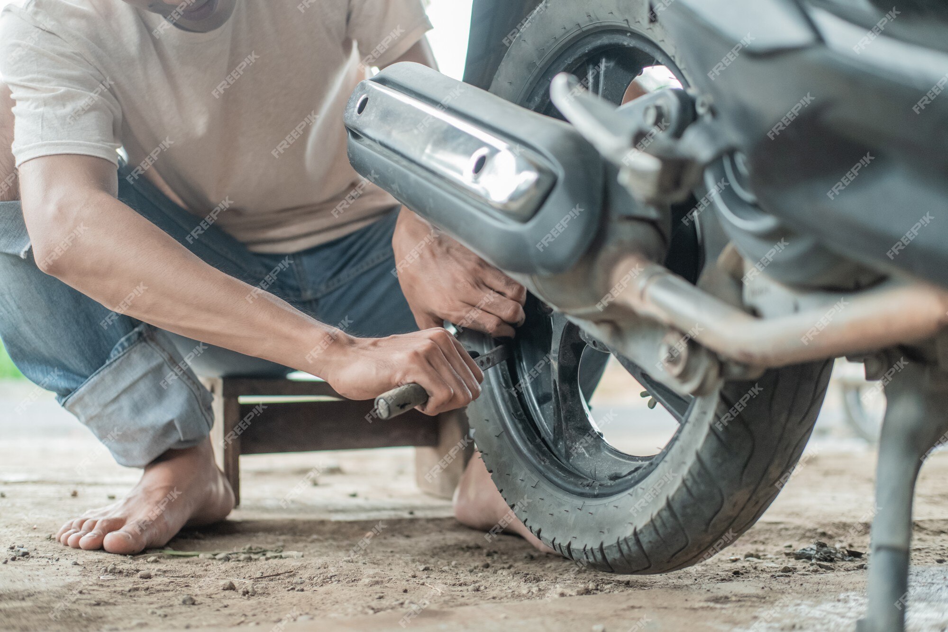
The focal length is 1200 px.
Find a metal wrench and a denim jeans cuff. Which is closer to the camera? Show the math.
Metal wrench: at (420, 395), depth ~ 123.2 cm
Denim jeans cuff: at (144, 399), depth ~ 155.4 cm
Comparison: 123.2 < 155.4
Answer: metal wrench
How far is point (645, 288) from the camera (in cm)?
104.3
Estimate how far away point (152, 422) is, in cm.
155.5
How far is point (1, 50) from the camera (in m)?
1.427
